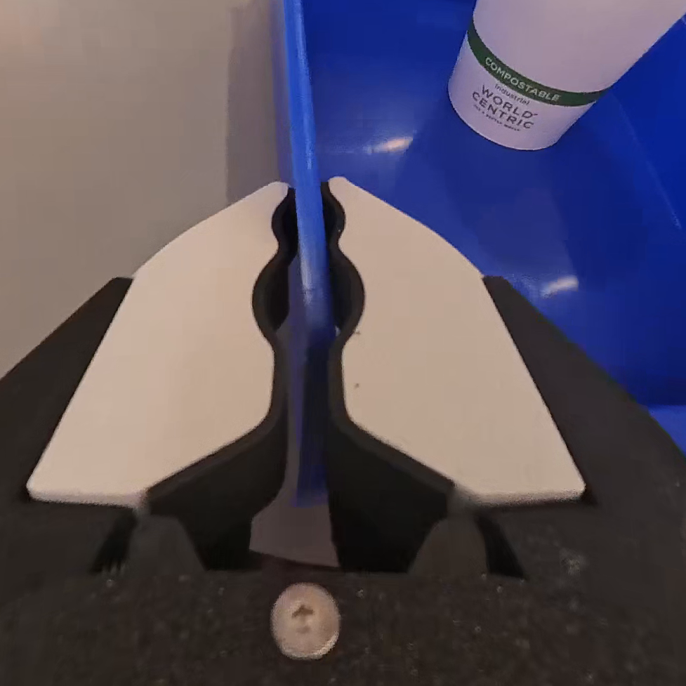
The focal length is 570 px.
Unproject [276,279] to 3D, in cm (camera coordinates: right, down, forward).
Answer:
(-1.2, -1.3, 10.2)

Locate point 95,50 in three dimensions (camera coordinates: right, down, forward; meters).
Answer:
(-0.123, -0.145, 0.250)

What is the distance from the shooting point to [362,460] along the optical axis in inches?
2.91

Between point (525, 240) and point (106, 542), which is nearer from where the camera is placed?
point (106, 542)

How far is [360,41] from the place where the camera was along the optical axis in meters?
0.262

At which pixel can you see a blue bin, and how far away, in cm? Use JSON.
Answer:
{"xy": [589, 284], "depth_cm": 23.8}

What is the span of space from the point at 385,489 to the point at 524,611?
2.2cm

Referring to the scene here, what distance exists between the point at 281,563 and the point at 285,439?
0.122m

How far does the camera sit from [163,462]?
0.069m

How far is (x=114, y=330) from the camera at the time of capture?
84 mm

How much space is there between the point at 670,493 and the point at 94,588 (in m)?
0.061

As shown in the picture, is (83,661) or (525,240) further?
(525,240)

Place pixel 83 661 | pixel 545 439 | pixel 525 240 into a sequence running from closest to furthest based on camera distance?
pixel 83 661 → pixel 545 439 → pixel 525 240

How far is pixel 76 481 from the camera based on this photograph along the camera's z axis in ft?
0.221

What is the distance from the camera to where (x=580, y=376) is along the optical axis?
0.267 ft

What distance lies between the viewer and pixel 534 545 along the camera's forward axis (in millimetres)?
65

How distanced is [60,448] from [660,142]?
0.288 metres
